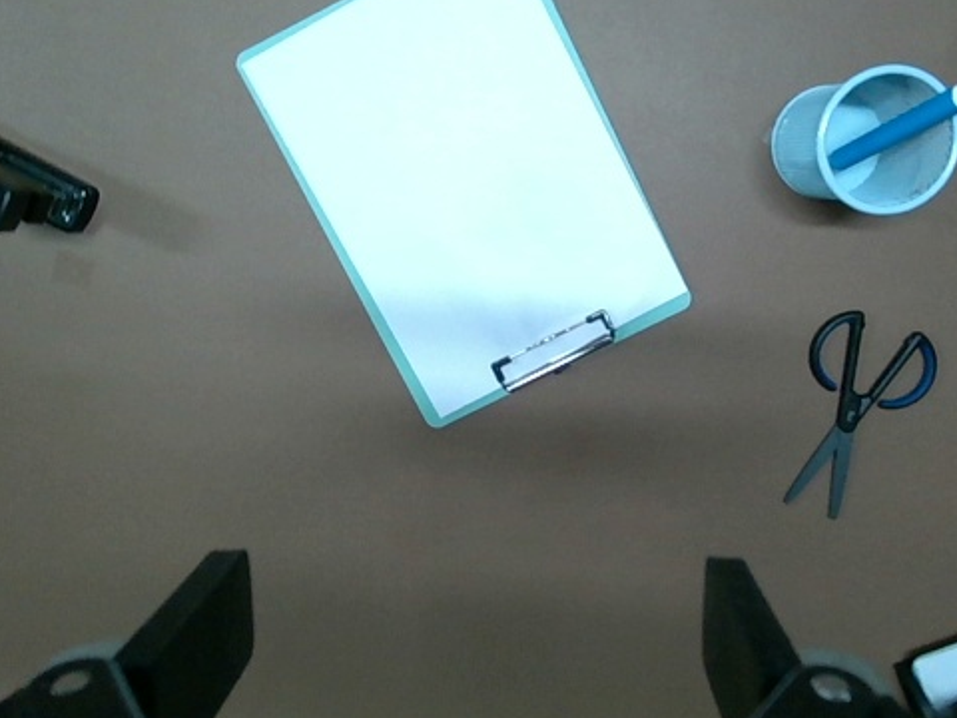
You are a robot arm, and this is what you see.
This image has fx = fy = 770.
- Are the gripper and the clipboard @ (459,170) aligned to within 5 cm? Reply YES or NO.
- NO
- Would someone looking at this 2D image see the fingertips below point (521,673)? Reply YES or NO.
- NO
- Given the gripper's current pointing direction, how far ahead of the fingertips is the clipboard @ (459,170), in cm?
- 41.4 cm
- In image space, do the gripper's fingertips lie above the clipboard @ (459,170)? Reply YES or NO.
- NO
